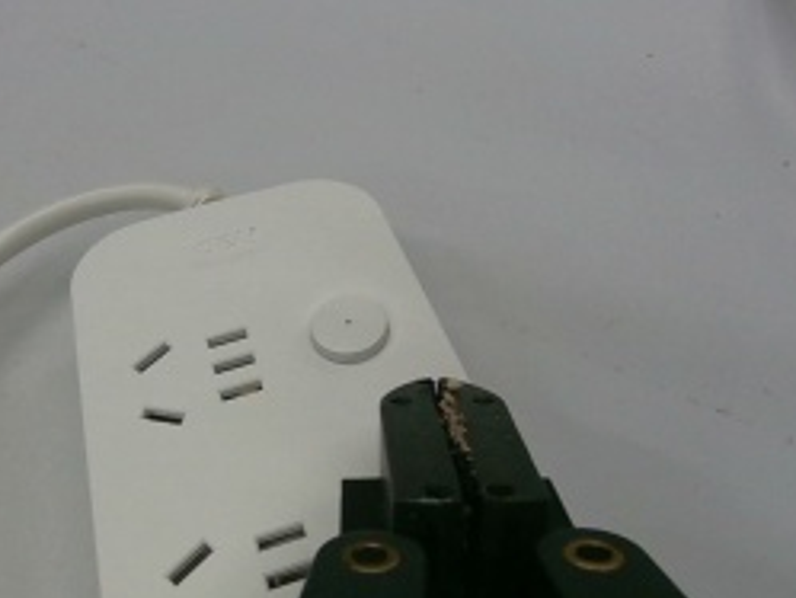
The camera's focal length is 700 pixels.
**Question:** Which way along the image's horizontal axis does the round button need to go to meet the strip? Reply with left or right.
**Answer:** left

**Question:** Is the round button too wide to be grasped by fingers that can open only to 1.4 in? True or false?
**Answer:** false

